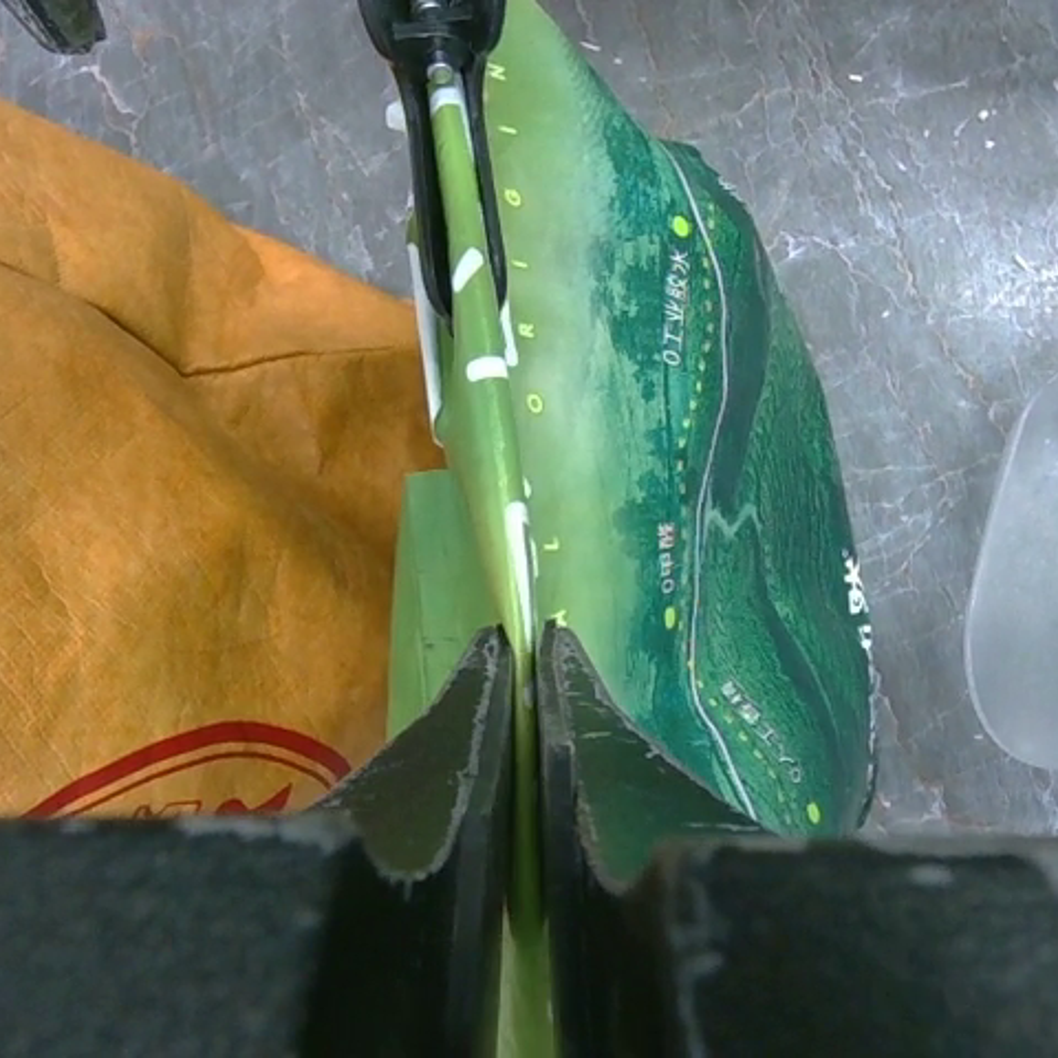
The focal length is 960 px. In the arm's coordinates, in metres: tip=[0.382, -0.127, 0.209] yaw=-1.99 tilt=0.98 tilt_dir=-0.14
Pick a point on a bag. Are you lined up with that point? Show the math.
Bag: at (20, 408)
Spot straight below the gripper: (746, 606)
Error right in the image ≈ -0.125 m
Error up in the image ≈ 0.049 m
Image right, in the arm's axes = (cos(yaw), sin(yaw)) = (cos(-1.99), sin(-1.99)) = (-0.407, -0.913)
Image up, in the arm's axes = (-sin(yaw), cos(yaw)) = (0.913, -0.407)
Move = error right × image right + error up × image up = -0.125 × (-0.407, -0.913) + 0.049 × (0.913, -0.407) = (0.096, 0.094) m
Target = tip + move = (0.382, -0.127) + (0.096, 0.094) = (0.478, -0.033) m
Length of the move = √(0.096² + 0.094²) = 0.134 m
Lined up (within 0.02 m)? 0.134 ≥ 0.02, so no
